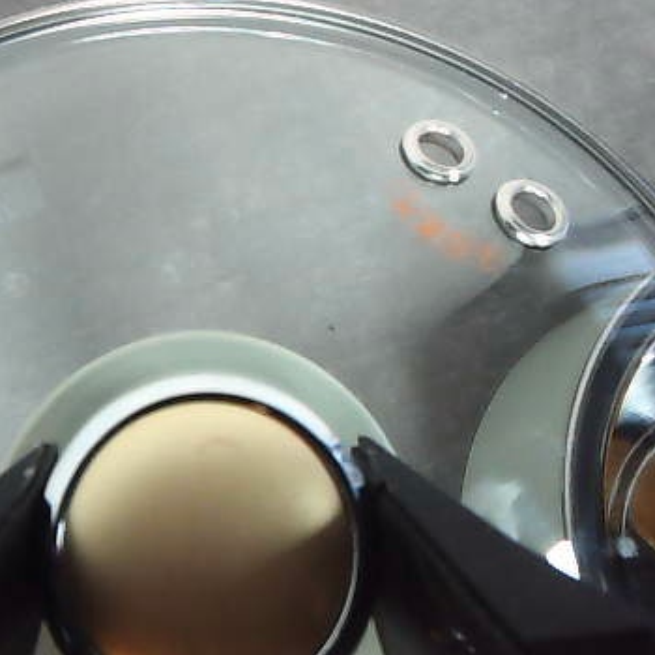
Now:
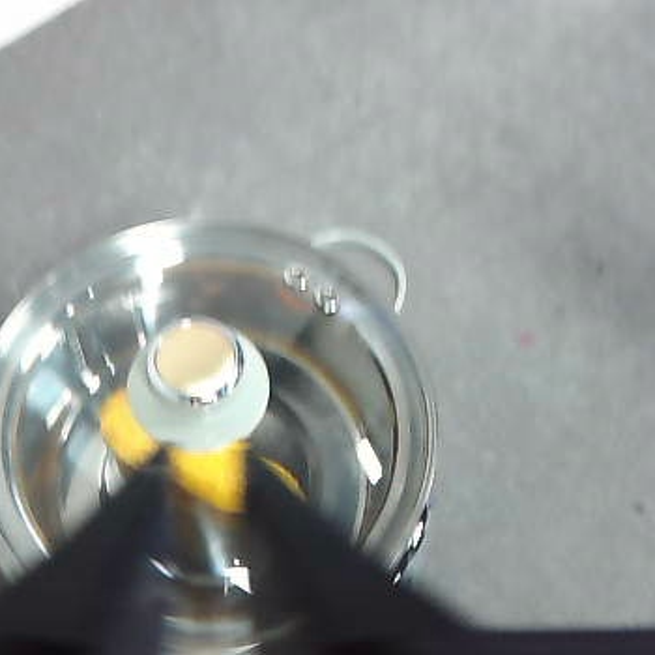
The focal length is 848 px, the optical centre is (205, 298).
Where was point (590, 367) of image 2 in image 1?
out of view
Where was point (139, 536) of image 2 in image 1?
on the gripper
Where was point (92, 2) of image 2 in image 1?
out of view
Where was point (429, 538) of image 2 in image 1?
out of view
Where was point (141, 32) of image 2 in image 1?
out of view
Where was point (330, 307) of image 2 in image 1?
out of view
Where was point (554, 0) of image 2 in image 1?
out of view
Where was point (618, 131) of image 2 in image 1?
out of view
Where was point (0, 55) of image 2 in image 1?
out of view
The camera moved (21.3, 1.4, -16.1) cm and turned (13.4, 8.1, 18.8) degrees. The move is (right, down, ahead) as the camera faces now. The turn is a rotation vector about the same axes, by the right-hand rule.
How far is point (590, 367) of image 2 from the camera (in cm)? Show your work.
In image 1: out of view, so can't triangulate
Estimated depth ≈ 60.3 cm
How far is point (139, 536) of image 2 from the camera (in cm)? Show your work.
In image 1: it moves with the camera, so can't triangulate
Estimated depth ≈ 9.8 cm
